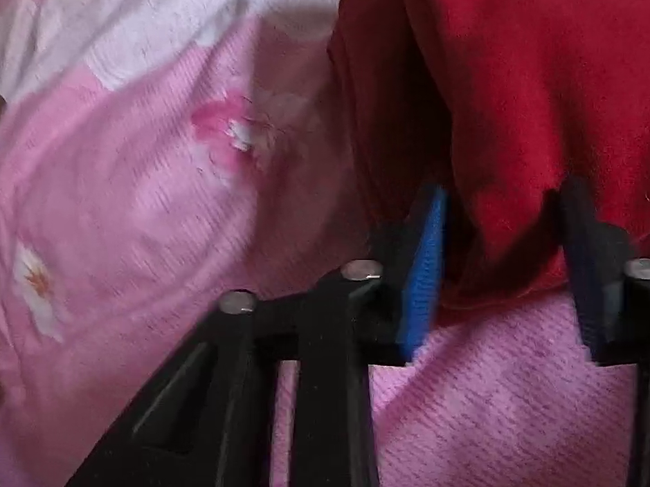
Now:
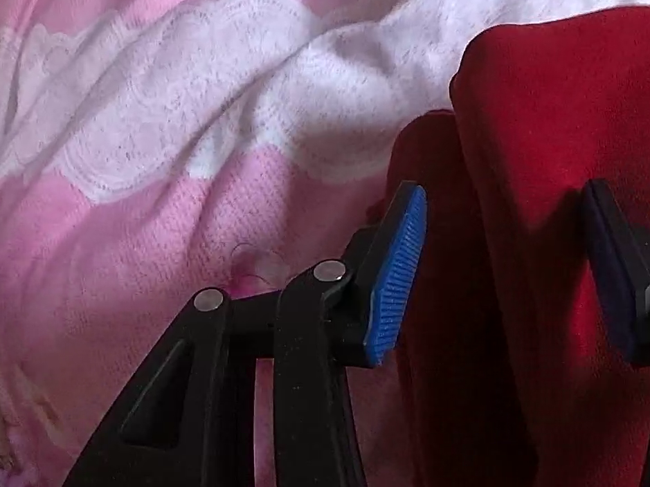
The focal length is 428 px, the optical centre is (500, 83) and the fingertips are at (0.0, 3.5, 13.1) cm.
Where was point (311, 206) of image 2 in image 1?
[288, 52]
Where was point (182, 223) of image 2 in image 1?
[190, 73]
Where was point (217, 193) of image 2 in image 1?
[219, 49]
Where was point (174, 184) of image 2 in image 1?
[185, 51]
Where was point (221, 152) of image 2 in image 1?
[222, 27]
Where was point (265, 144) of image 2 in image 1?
[256, 13]
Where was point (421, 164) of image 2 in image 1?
out of view
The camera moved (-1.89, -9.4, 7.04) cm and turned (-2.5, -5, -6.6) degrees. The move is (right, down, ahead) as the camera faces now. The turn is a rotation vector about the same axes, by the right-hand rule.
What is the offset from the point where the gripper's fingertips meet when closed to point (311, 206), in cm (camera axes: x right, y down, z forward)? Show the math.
In image 1: (288, 52)
Lens distortion: too large to triangulate
Estimated depth ≈ 16.6 cm
Right of the camera ≈ -8.1 cm
Down from the camera ≈ 5.3 cm
From the fingertips = (right, down, depth) - fingertips = (-8.1, 5.3, 16.6) - (0.0, 3.5, 13.1) = (-8.1, 1.8, 3.5) cm
Would closing now pinch that exact spot? no
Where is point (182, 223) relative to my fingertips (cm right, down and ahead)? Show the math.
In image 1: (190, 73)
Lens distortion: too large to triangulate
Estimated depth ≈ 13.9 cm
Right of the camera ≈ -13.7 cm
Down from the camera ≈ 6.0 cm
From the fingertips = (right, down, depth) - fingertips = (-13.7, 6.0, 13.9) - (0.0, 3.5, 13.1) = (-13.7, 2.5, 0.8) cm
Would closing now pinch that exact spot? no
